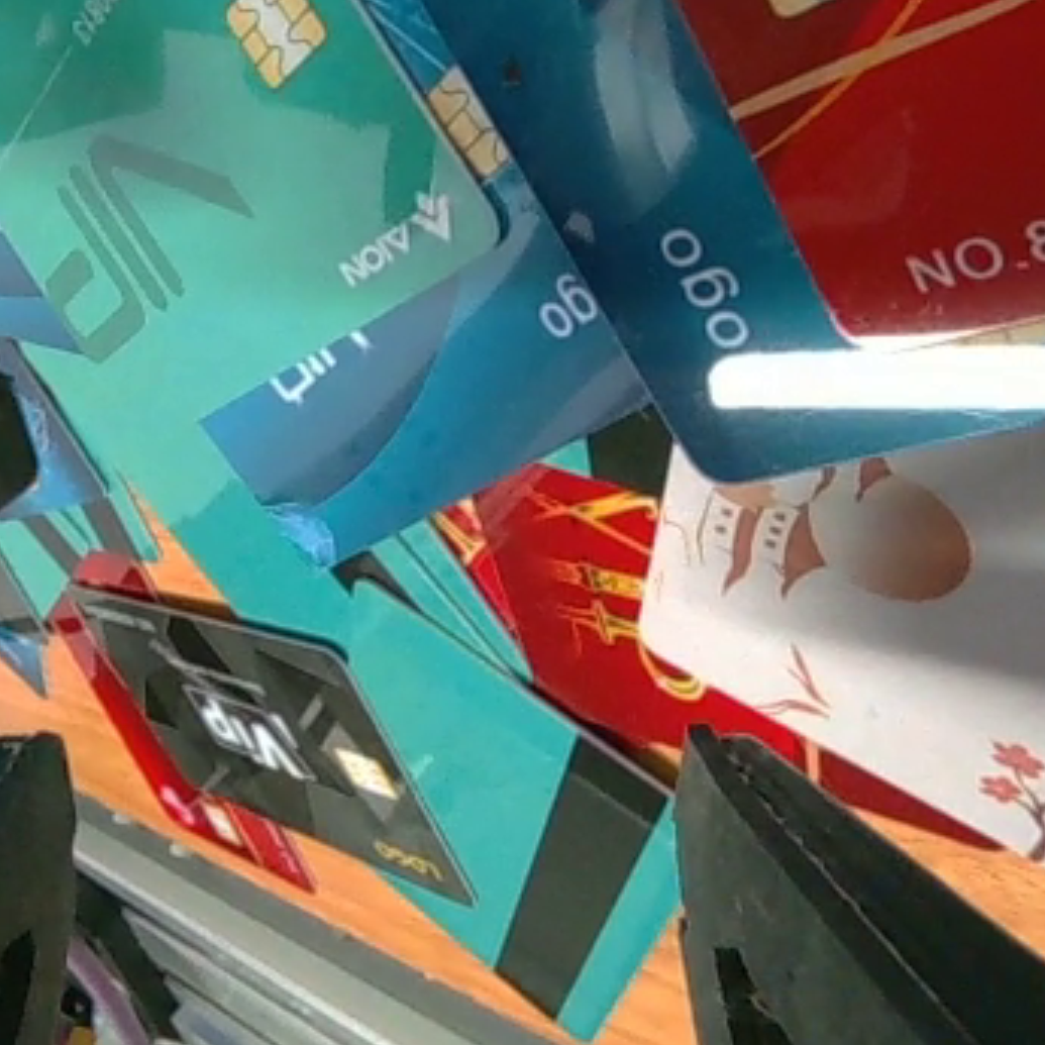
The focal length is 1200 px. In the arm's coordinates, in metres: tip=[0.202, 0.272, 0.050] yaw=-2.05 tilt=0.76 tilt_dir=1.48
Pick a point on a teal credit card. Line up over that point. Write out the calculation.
Teal credit card: pixel (204, 149)
Spot straight below the gripper: (634, 526)
Gap right in the image ≈ -0.050 m
Gap up in the image ≈ 0.026 m
Image right, in the arm's axes = (cos(yaw), sin(yaw)) = (cos(-2.05), sin(-2.05)) = (-0.461, -0.887)
Image up, in the arm's axes = (-sin(yaw), cos(yaw)) = (0.887, -0.461)
Move = gap right × image right + gap up × image up = -0.050 × (-0.461, -0.887) + 0.026 × (0.887, -0.461) = (0.046, 0.032) m
New position = tip + move = (0.202, 0.272) + (0.046, 0.032) = (0.248, 0.304) m
Distance to move = √(0.046² + 0.032²) = 0.056 m
Lined up to begin with (within 0.02 m)? 0.056 ≥ 0.02, so no
